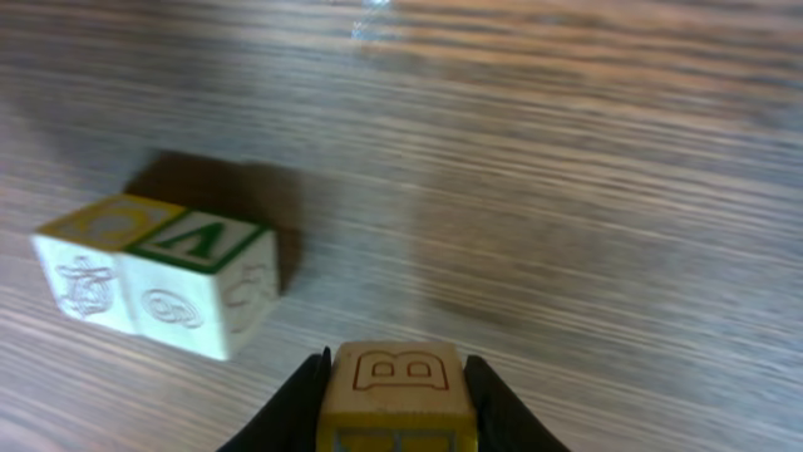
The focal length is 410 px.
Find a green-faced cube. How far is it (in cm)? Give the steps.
Location: (198, 265)
Edges: (123, 263), (275, 301)
Size in pixels = √((275 - 123)² + (301 - 263)²) = 157 px
Physical size ≈ 4.4 cm
Distance from the camera = focal length × physical size / size in pixels = 410 × 4.4 / 157 = 11.5 cm
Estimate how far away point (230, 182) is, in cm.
12.2
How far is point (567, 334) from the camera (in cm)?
11.5
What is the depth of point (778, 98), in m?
0.078
